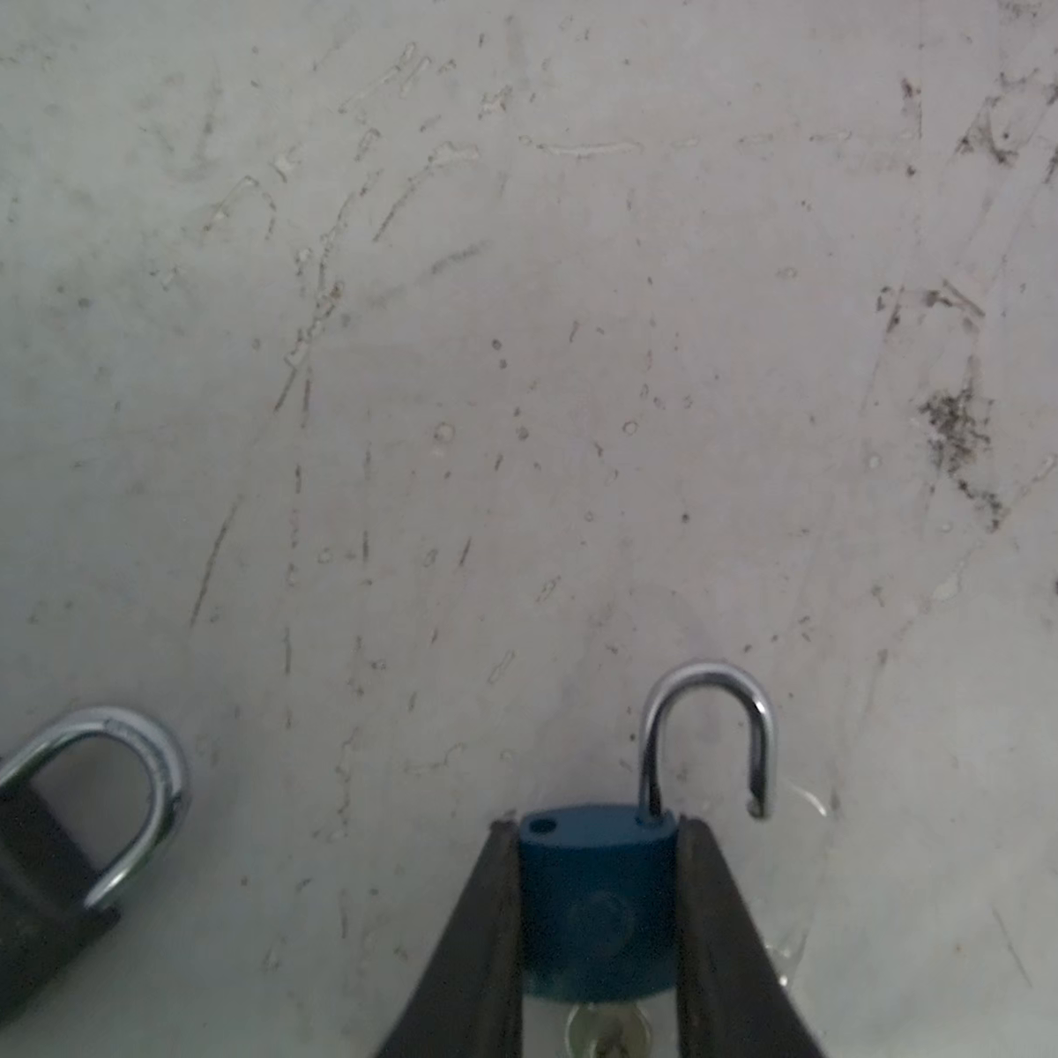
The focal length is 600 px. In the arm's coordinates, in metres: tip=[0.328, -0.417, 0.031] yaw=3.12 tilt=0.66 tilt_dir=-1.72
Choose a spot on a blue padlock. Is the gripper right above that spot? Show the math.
Blue padlock: at (598, 905)
Spot straight below the gripper: (598, 865)
Error right in the picture ≈ -0.001 m
Error up in the picture ≈ -0.003 m
Picture right, in the arm's axes = (cos(yaw), sin(yaw)) = (cos(3.12), sin(3.12)) = (-1.000, 0.022)
Picture up, in the arm's axes = (-sin(yaw), cos(yaw)) = (-0.022, -1.000)
Move = error right × picture right + error up × picture up = -0.001 × (-1.000, 0.022) + (-0.003) × (-0.022, -1.000) = (0.001, 0.003) m
New position = tip + move = (0.328, -0.417) + (0.001, 0.003) = (0.329, -0.414) m
Length of the move = √(0.001² + 0.003²) = 0.003 m
Lined up (within 0.02 m)? 0.003 < 0.02, so yes
